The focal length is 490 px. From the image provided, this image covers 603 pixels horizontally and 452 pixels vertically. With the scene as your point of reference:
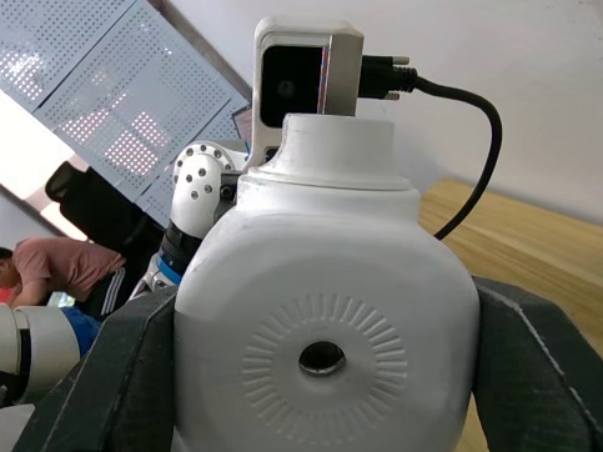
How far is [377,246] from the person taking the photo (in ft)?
0.282

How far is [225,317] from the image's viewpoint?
85mm

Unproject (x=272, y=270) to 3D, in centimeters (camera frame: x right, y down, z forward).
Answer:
(-0.5, 0.8, 8.4)

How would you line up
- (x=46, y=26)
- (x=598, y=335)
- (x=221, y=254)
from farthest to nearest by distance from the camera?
(x=46, y=26)
(x=598, y=335)
(x=221, y=254)

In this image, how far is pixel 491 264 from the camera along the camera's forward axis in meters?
0.515

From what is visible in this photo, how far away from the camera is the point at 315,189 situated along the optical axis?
9.1 cm

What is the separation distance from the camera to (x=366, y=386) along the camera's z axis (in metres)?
0.089

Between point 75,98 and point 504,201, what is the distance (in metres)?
1.233

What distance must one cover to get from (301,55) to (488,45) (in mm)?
231

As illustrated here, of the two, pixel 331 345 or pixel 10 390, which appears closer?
pixel 331 345

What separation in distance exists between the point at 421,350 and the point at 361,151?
3.8cm

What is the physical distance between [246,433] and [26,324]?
299 millimetres

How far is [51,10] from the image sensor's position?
1.260 metres

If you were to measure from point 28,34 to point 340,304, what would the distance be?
4.885ft

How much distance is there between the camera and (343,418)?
91 millimetres

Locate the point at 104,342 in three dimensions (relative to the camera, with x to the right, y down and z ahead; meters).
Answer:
(-0.030, 0.018, 0.074)

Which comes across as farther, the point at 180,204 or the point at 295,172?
the point at 180,204

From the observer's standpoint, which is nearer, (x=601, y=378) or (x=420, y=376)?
(x=601, y=378)

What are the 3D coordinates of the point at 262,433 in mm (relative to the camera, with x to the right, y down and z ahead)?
(-7, 39, 90)

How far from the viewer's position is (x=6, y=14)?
124.4 centimetres

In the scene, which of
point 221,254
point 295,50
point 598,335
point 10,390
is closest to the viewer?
point 221,254

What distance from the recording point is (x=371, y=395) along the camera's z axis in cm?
9.0

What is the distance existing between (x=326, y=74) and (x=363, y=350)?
62 millimetres
